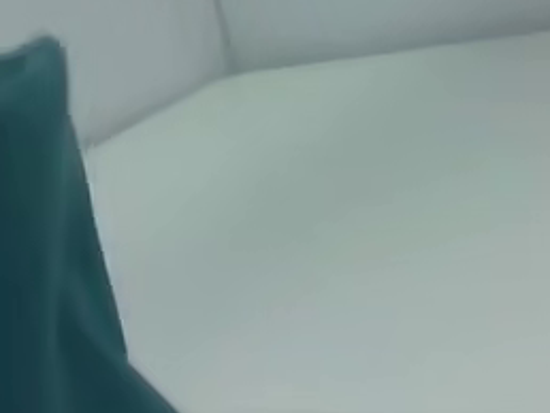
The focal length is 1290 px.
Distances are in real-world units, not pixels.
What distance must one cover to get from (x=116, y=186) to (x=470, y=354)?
0.44 m

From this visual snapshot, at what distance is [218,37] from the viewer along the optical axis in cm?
114.4

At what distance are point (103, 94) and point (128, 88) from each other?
31 millimetres

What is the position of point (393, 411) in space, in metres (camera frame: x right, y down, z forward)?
(0.041, 0.072, 0.459)

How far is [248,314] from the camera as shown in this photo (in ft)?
1.94

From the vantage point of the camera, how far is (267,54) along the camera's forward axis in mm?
1127

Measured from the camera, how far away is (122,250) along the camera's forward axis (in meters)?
0.74

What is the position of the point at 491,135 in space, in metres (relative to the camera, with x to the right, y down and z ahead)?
(0.130, -0.043, 0.776)

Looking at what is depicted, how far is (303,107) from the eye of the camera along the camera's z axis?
97.2 centimetres

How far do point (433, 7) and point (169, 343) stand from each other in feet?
1.71

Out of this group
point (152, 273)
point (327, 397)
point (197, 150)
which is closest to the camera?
point (327, 397)

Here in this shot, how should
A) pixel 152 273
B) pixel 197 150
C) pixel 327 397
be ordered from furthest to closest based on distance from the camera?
pixel 197 150 → pixel 152 273 → pixel 327 397

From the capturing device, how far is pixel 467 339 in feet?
1.64

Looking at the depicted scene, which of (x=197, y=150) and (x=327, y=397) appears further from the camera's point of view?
(x=197, y=150)

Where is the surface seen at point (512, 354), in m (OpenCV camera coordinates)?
(0.087, 0.054, 0.480)

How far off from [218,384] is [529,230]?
17.2 centimetres

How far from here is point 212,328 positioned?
1.926 feet

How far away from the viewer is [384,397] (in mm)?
471

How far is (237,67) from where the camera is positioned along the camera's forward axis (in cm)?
115.0

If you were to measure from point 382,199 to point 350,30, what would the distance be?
0.39 meters

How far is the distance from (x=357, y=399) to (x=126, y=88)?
62.2cm

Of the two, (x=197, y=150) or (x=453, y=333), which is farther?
(x=197, y=150)

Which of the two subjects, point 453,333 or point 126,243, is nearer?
point 453,333
